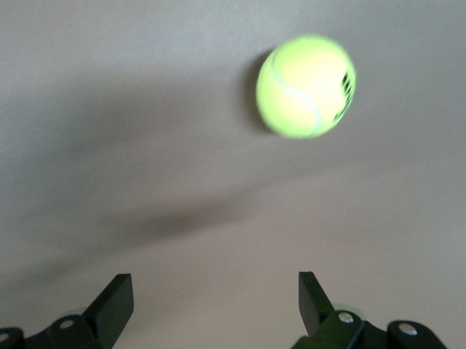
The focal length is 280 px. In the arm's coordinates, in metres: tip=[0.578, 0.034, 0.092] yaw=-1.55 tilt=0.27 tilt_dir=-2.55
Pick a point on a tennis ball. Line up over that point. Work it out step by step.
Tennis ball: at (306, 87)
Going straight down, the gripper lands at: (205, 205)
Error right in the picture ≈ 0.065 m
Error up in the picture ≈ 0.103 m
Picture right, in the arm's axes = (cos(yaw), sin(yaw)) = (cos(-1.55), sin(-1.55)) = (0.021, -1.000)
Picture up, in the arm's axes = (-sin(yaw), cos(yaw)) = (1.000, 0.021)
Move = error right · picture right + error up · picture up = 0.065 · (0.021, -1.000) + 0.103 · (1.000, 0.021) = (0.104, -0.063) m
New position = tip + move = (0.578, 0.034) + (0.104, -0.063) = (0.682, -0.029) m
Length of the move = √(0.104² + (-0.063)²) = 0.122 m
Lined up already (within 0.02 m)? 0.122 ≥ 0.02, so no
